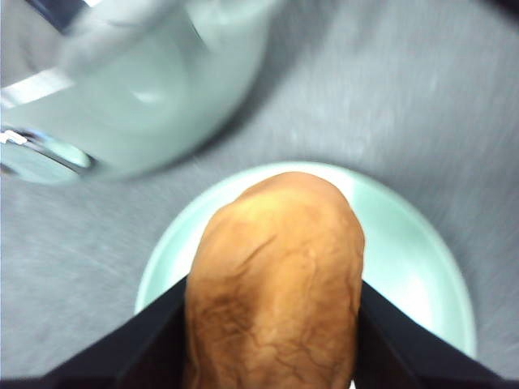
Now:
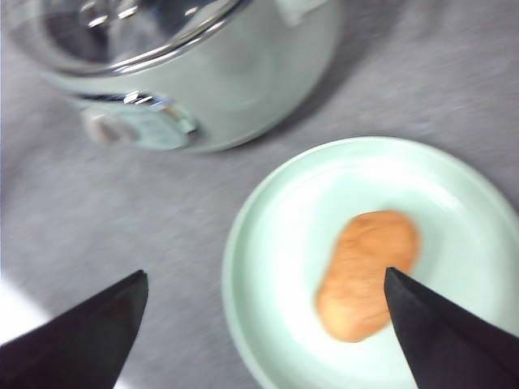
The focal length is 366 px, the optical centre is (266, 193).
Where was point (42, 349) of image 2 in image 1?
on the gripper
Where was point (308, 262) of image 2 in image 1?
hidden
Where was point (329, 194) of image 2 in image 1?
hidden
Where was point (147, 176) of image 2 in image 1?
[40, 203]
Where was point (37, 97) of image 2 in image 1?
out of view
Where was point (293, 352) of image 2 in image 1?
out of view
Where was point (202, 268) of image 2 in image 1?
[112, 316]
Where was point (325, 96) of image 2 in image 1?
[250, 110]
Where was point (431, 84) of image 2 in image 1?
[362, 100]
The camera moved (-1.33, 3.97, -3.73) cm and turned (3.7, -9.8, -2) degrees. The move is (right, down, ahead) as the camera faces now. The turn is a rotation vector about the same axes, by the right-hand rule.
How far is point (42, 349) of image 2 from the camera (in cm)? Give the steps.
Match in image 1: it moves with the camera, so can't triangulate
Depth by eye ≈ 7.6 cm
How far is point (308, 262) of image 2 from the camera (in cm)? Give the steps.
Match in image 1: hidden, so can't triangulate
Depth by eye ≈ 28.3 cm
